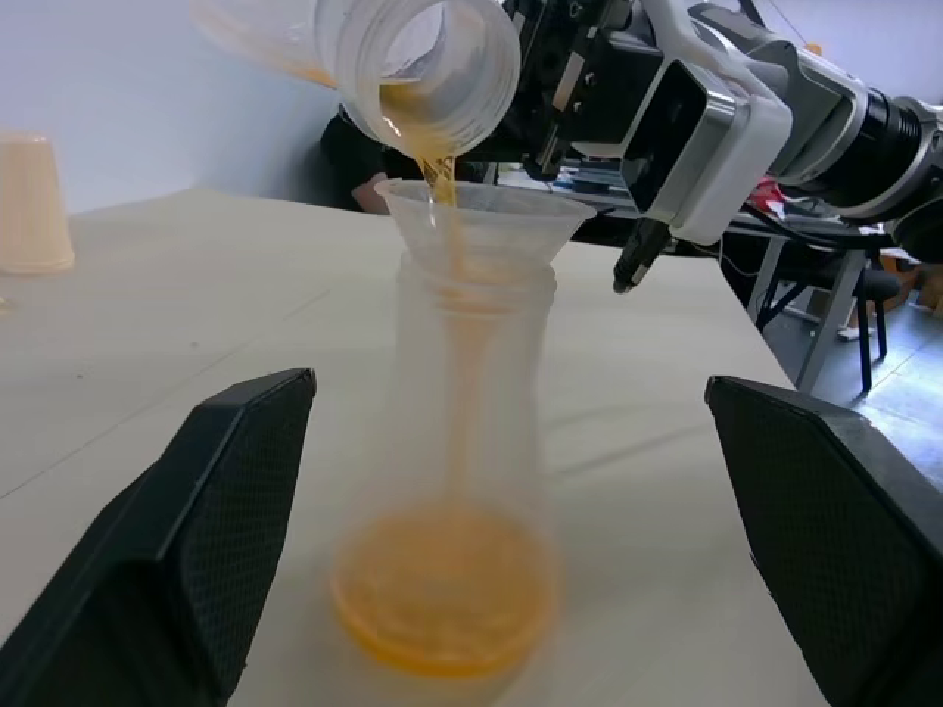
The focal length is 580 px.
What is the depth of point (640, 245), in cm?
21.6
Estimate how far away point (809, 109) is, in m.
0.26
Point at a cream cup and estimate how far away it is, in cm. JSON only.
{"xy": [33, 199], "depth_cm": 47.5}
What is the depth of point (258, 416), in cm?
7.6
